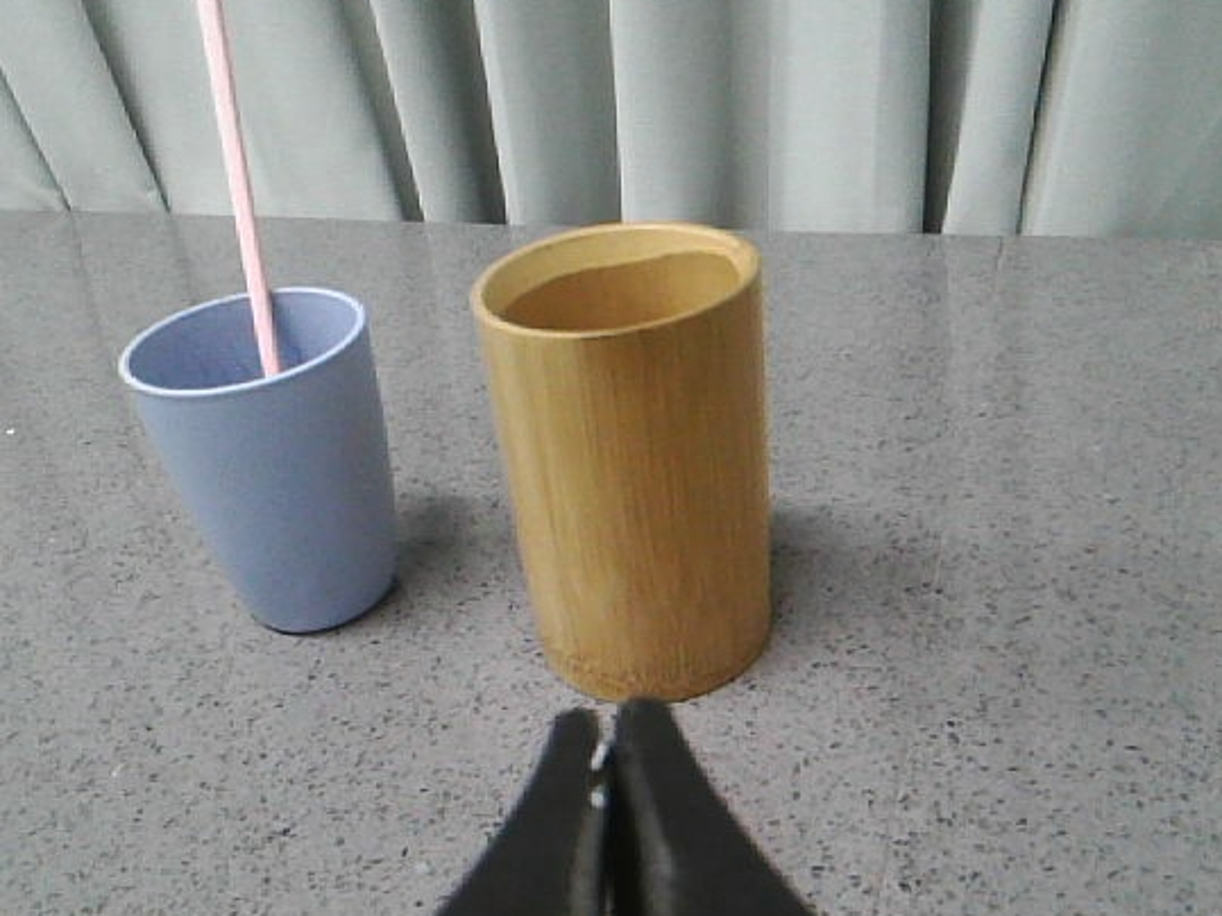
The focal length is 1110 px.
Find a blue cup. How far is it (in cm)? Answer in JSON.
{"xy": [277, 463], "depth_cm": 34.9}
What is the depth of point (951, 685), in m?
0.344
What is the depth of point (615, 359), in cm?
28.4
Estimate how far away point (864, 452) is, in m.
0.464
